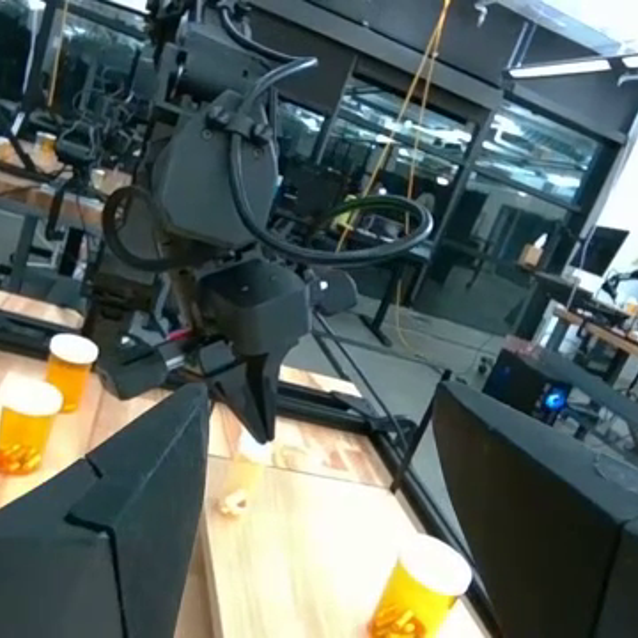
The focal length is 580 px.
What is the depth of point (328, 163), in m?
4.762
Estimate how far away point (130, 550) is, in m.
0.064
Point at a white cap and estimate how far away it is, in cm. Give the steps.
Position in the image: (73, 346)
Edges: (50, 343), (96, 354)
Span in pixels = √((96 - 50)² + (354 - 343)²) = 47 px
True span ≈ 4.6 cm
Distance = focal length × true span / span in pixels = 580 × 4.6 / 47 = 56.8 cm
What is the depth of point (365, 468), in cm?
68.5
